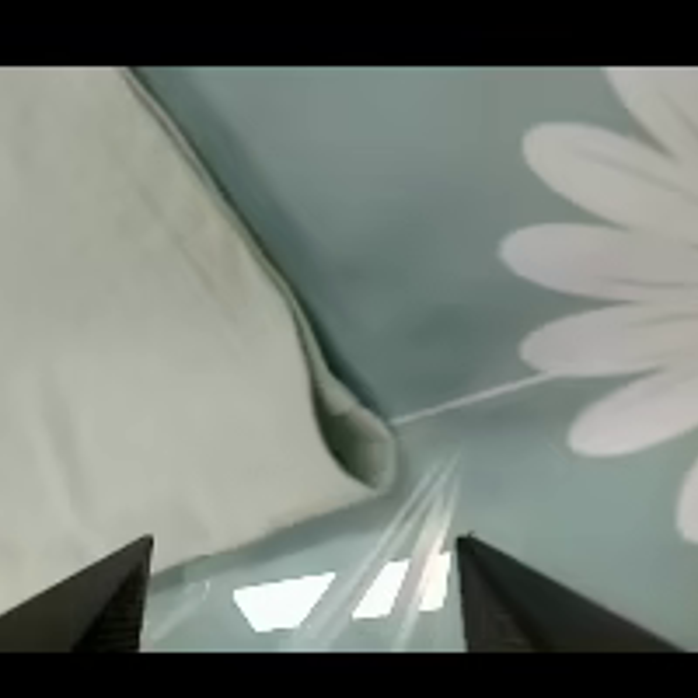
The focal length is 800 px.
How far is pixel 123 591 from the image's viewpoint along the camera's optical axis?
0.164 meters

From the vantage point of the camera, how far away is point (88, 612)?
0.472 ft

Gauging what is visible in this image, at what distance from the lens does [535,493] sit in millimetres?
203

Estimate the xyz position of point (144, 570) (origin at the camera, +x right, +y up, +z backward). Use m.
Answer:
(-0.047, -0.051, -0.180)

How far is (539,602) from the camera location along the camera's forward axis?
15.3 cm

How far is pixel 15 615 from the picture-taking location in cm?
13.9

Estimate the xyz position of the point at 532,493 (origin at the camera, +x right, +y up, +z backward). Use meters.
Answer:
(0.046, -0.037, -0.204)

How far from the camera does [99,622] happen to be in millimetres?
149

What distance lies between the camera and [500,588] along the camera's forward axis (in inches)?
6.47

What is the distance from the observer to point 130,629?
17.1 cm

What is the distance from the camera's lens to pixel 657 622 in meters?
0.204
